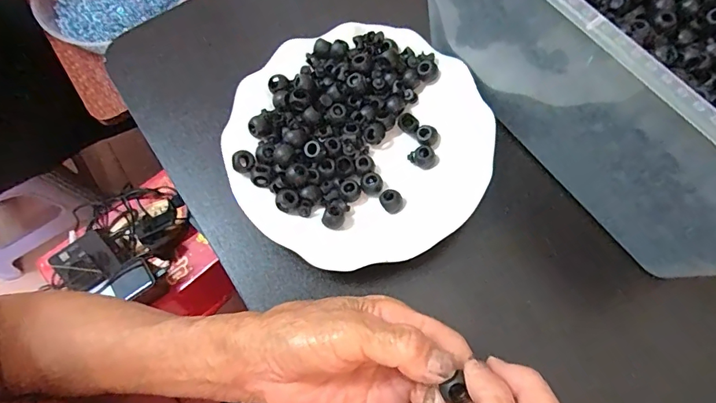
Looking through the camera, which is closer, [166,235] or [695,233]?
[695,233]

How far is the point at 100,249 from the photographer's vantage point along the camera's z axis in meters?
0.677

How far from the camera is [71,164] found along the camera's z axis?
101.9cm

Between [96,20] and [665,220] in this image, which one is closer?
[665,220]

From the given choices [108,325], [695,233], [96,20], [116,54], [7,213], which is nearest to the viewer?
[695,233]

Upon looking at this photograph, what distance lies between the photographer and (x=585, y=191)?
29.2cm

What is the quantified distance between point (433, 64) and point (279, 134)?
0.404 ft

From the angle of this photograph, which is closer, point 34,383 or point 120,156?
point 34,383

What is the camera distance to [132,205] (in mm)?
743

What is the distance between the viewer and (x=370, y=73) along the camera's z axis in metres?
0.327

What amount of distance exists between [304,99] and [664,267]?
25.8 cm

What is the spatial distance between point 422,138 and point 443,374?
0.550 ft

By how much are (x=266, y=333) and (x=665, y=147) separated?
21.7cm

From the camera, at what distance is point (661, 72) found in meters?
0.180

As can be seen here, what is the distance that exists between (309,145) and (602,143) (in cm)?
17.9

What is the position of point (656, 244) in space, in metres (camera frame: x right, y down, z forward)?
(0.180, 0.026, 0.269)

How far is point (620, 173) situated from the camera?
0.828ft

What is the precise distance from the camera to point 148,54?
383mm

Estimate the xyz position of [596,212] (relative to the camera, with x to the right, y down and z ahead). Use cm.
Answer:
(15.9, 0.7, 29.7)

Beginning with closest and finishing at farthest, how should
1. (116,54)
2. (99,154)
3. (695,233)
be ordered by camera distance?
(695,233) → (116,54) → (99,154)

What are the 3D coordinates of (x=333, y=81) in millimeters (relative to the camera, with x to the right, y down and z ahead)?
(-18, -88, 329)

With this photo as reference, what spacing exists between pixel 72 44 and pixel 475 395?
713 millimetres

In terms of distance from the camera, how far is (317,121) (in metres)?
0.318
